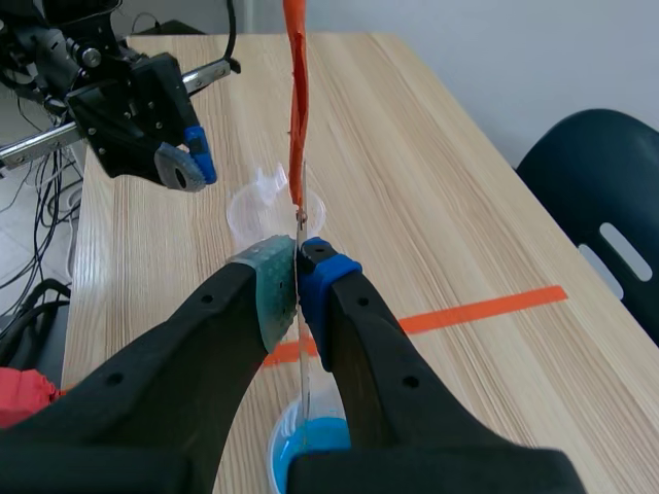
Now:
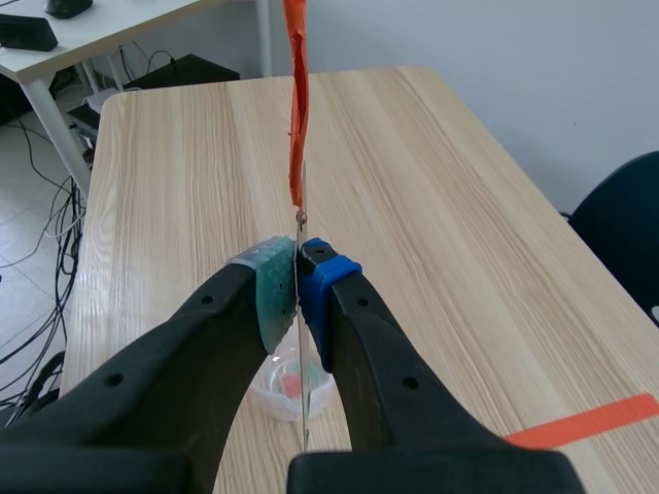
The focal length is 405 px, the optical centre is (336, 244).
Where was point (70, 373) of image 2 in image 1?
[83, 254]
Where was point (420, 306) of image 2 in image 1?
[382, 217]
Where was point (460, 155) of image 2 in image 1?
[423, 108]
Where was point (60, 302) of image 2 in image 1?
[38, 251]
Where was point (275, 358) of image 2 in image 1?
hidden
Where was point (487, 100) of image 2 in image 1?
[453, 75]
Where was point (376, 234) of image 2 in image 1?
[347, 163]
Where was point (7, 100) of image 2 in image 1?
out of view
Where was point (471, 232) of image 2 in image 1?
[427, 166]
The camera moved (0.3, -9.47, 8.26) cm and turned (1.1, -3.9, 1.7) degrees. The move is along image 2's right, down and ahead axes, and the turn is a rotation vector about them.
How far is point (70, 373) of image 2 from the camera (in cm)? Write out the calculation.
Match in image 1: (83, 254)
Lens distortion: small
With the camera's turn undone = (83, 254) rotated by (-1.1, 3.9, -1.7) degrees = (120, 268)
Parallax in y = 268 - 373 = -105 px
Pixels from centre = 268 - 244 = 24 px
Depth = (focal length × move down - pixels from centre × move ahead) / parallax = (405 × (-9.47) - 24 × 8.26) / (-105) = (-3835.35 - 198.24) / (-105) = -4033.59 / (-105) = 38.4 cm
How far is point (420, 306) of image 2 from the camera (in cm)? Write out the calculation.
Match in image 1: (382, 217)
Lens distortion: small
With the camera's turn undone = (382, 217) rotated by (-1.1, 3.9, -1.7) degrees = (409, 223)
Parallax in y = 223 - 306 = -83 px
Pixels from centre = 223 - 244 = -21 px
Depth = (focal length × move down - pixels from centre × move ahead) / parallax = (405 × (-9.47) - (-21) × 8.26) / (-83) = (-3835.35 - (-173.46)) / (-83) = -3661.89 / (-83) = 44.1 cm
